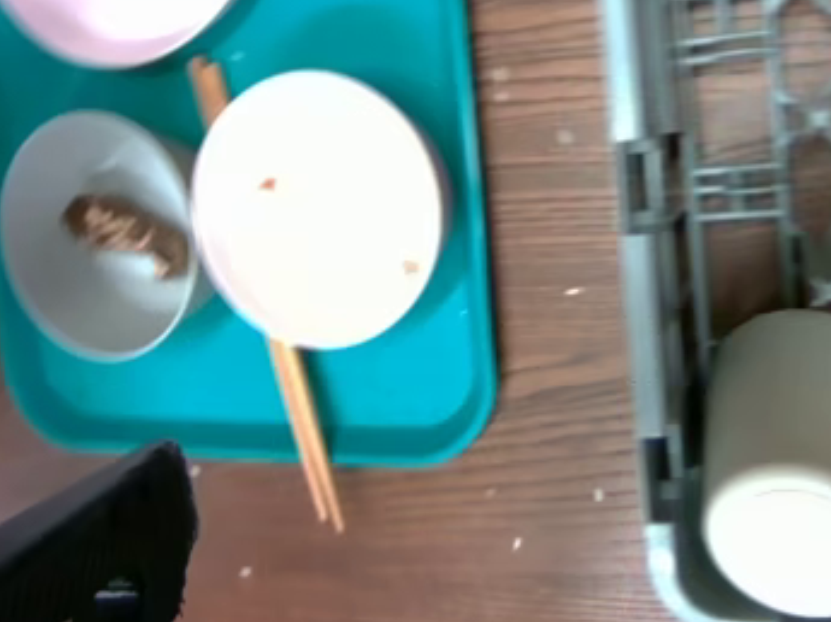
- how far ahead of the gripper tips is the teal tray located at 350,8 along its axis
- roughly 30.3 centimetres
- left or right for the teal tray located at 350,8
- left
